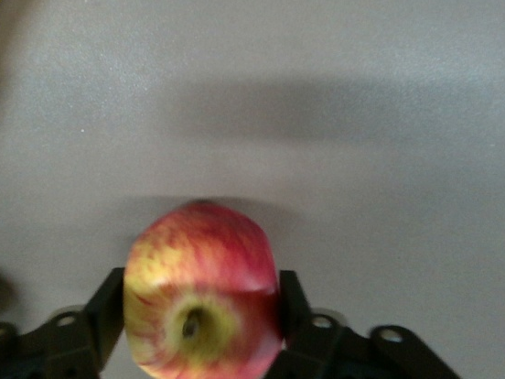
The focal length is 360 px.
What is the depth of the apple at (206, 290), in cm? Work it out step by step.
True span ≈ 6.0 cm
Edge pixels: (123, 290), (278, 290)
Apparent span = 278 − 123 = 155 px
Depth = focal length × true span / apparent span = 360 × 6.0 / 155 = 13.9 cm
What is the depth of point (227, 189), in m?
0.184
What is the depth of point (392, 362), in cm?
9.3
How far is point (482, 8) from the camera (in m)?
0.168
